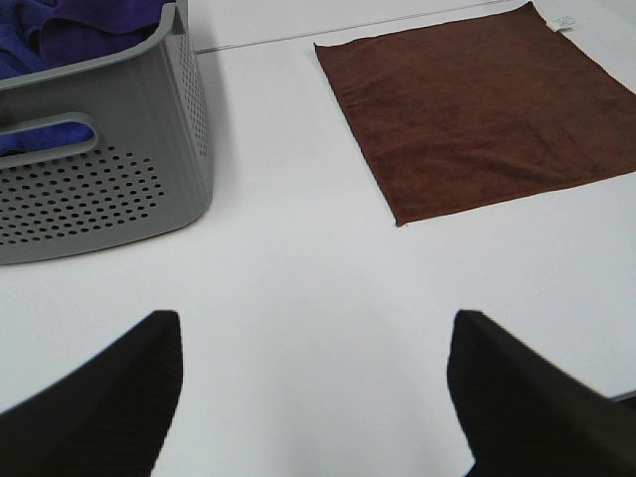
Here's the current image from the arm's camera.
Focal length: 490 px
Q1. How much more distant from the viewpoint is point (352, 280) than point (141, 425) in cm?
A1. About 33.8 cm.

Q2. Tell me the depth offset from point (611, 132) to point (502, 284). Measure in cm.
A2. About -11.6 cm.

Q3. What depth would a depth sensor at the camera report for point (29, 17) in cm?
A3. About 52.3 cm.

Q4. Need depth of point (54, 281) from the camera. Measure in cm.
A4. About 44.9 cm.

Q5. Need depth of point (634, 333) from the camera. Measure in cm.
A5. About 38.7 cm.

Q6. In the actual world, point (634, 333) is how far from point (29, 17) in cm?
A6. About 64.4 cm.

